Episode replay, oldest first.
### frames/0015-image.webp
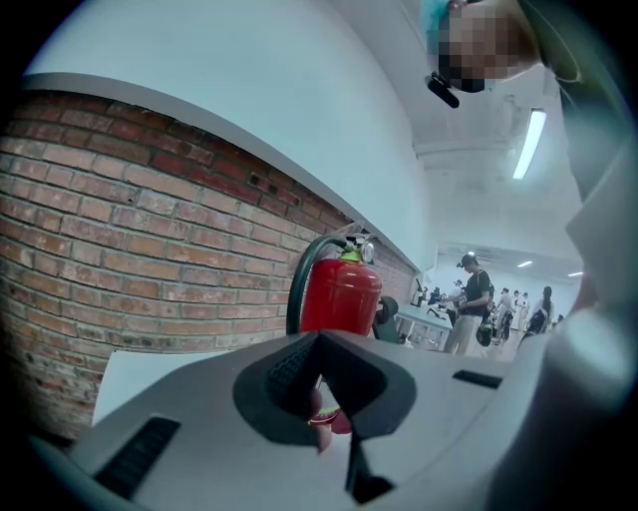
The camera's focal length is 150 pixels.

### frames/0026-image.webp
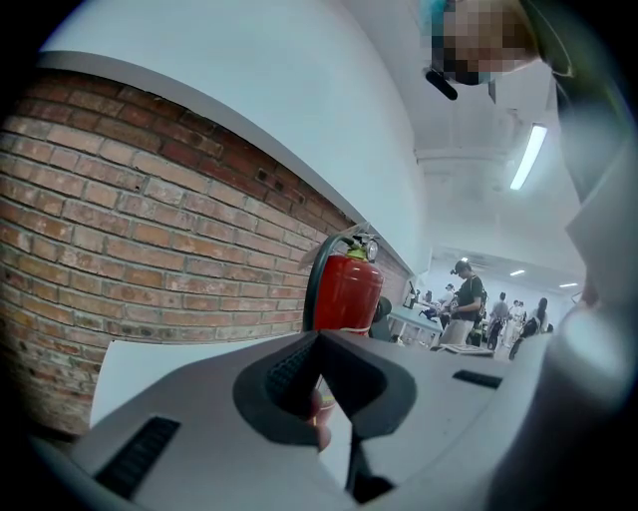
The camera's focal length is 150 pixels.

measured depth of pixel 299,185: 24 inches
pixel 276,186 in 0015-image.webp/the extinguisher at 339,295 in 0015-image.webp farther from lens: pixel 276,186 in 0015-image.webp
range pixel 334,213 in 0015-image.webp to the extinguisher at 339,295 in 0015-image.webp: 25 inches
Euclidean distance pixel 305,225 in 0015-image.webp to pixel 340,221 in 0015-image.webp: 10 inches
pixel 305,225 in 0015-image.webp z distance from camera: 26 inches
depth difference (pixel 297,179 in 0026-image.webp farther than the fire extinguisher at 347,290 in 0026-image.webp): 14 inches
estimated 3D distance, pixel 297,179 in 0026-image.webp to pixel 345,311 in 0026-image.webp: 22 inches
